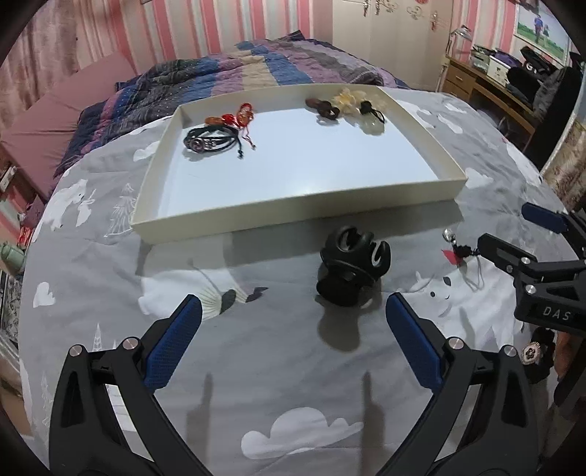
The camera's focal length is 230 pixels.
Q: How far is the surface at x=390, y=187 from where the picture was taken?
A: 17.3 centimetres
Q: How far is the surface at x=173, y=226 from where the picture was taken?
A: 16.6 centimetres
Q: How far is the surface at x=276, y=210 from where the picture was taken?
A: 17.5 centimetres
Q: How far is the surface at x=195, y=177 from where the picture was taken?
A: 23.1 centimetres
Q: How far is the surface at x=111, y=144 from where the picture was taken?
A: 30.4 centimetres
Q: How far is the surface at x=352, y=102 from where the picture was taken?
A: 28.1 centimetres
